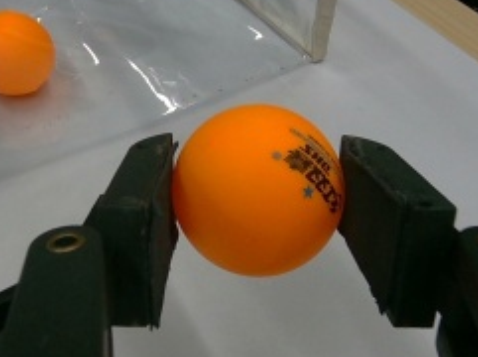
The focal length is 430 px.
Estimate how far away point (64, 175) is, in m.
0.193
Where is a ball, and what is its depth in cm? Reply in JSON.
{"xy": [10, 50], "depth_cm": 19.7}
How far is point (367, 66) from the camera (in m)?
0.268
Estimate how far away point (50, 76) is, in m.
0.231
